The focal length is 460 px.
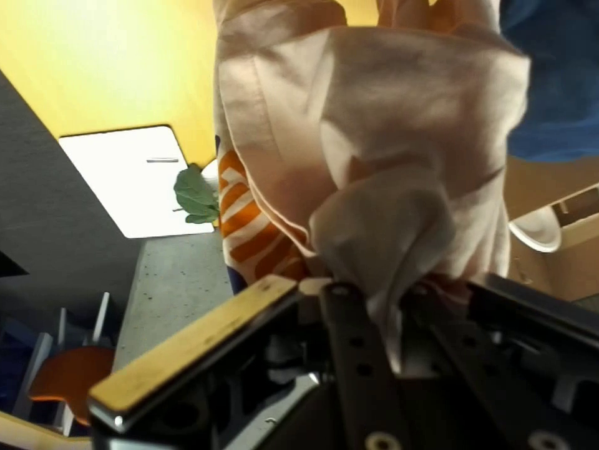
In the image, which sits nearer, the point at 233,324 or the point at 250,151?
the point at 233,324

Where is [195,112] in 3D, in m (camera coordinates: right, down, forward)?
(-0.166, -0.180, 0.722)

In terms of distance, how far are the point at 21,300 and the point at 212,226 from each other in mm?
2768

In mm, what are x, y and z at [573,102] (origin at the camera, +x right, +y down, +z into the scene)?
(191, -86, 331)

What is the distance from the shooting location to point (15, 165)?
195.8 cm

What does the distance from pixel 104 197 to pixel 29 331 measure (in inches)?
123.73

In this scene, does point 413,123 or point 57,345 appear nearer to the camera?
point 413,123

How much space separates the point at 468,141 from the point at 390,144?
25mm

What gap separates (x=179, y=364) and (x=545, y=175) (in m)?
0.50

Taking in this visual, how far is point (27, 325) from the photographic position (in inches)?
132.47

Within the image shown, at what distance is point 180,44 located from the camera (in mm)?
625

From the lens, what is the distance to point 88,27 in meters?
0.60

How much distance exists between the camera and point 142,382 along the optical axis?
89 mm

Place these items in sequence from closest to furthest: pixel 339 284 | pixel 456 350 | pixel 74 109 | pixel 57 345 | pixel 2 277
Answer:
1. pixel 456 350
2. pixel 339 284
3. pixel 74 109
4. pixel 2 277
5. pixel 57 345

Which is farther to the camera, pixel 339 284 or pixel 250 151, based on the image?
pixel 250 151

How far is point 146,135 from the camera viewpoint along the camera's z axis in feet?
2.50

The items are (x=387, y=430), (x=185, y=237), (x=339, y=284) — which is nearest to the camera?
(x=387, y=430)

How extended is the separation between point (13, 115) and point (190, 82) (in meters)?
1.45

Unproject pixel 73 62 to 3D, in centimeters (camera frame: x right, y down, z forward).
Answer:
(-32.8, -23.5, 64.9)

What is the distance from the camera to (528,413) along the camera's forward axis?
0.254 feet

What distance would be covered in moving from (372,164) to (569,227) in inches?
30.38

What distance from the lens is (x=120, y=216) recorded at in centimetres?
94.4

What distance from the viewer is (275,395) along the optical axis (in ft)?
0.41
